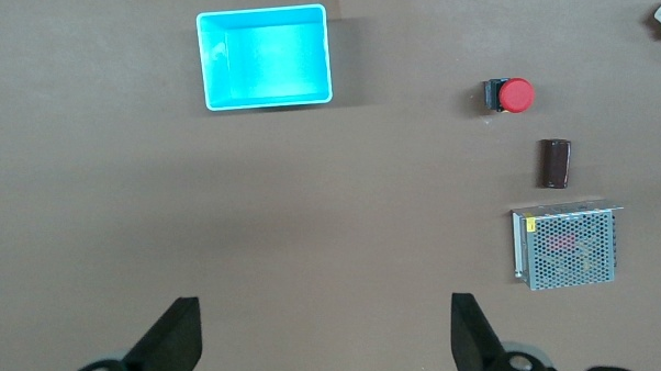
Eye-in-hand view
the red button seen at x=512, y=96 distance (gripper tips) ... 381 mm.
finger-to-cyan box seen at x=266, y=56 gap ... 430 mm.
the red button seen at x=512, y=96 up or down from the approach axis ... Up.
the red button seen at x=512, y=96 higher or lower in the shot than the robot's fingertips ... Higher.
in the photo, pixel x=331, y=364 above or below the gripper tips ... Below.
